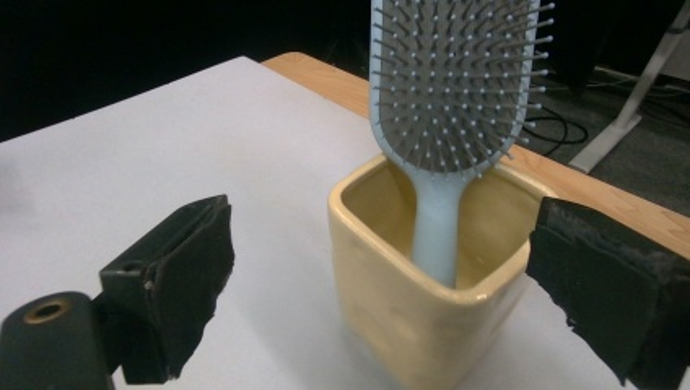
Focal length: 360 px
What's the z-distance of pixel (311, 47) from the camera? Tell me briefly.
The distance between the lens and pixel (311, 47) is 143.6 cm.
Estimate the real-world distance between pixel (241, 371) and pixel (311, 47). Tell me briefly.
The distance from pixel (241, 371) to pixel (311, 47) is 141.3 cm.
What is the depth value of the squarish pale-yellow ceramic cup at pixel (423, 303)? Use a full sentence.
The range from the camera to the squarish pale-yellow ceramic cup at pixel (423, 303) is 13.1 cm.
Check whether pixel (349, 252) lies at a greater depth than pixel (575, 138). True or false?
False.
